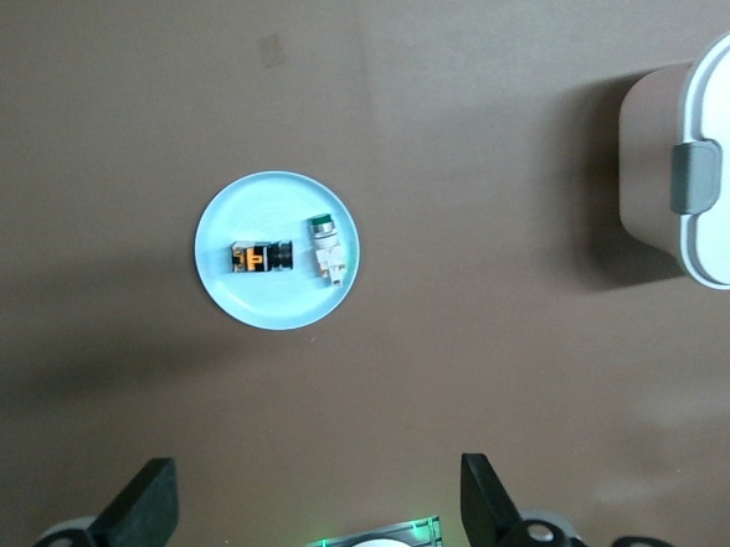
Centering the claw on the light blue plate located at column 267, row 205 means moving it 8.7 cm left and 11.8 cm up.
Measured along the approach axis, the fingertips are short of the light blue plate by 39.4 cm.
